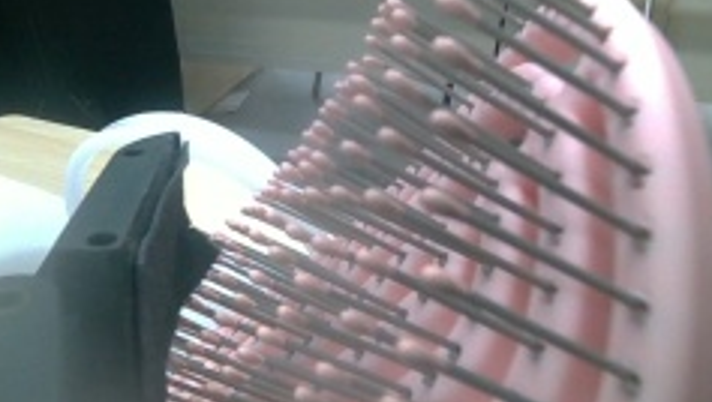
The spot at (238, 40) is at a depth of 1615 mm.
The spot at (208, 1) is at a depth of 1575 mm.
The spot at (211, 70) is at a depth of 1940 mm.
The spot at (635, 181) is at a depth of 64 mm.
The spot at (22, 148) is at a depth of 485 mm.
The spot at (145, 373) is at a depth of 84 mm.
